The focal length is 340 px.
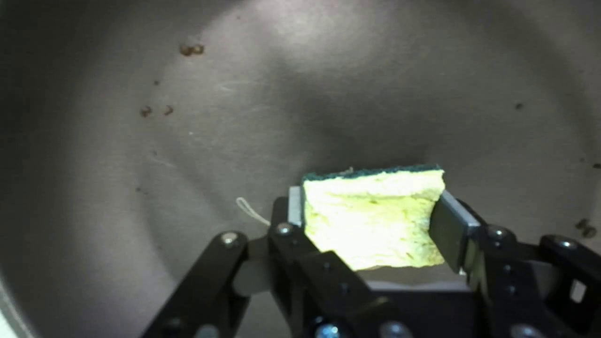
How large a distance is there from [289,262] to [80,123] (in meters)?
0.121

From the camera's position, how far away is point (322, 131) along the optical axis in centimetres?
16.2

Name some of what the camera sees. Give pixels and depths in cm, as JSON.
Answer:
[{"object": "yellow sponge", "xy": [375, 216], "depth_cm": 15.4}]

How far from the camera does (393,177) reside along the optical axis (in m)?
0.148

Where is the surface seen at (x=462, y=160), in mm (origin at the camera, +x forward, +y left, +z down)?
(162, -76, -4)

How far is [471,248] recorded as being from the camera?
0.413 ft

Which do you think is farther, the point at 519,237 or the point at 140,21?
the point at 519,237

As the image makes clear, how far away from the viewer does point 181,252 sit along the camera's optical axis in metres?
0.197

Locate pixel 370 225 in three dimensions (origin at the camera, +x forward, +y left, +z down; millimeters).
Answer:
(155, -32, 25)

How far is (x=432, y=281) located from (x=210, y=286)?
0.443ft

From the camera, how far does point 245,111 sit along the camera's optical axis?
0.162 metres

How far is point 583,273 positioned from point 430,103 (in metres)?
0.083

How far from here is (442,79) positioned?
14.9 centimetres

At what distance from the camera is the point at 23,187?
0.486 ft

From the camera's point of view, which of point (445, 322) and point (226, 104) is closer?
point (445, 322)

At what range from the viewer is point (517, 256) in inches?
4.19

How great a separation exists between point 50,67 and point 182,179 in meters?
0.073
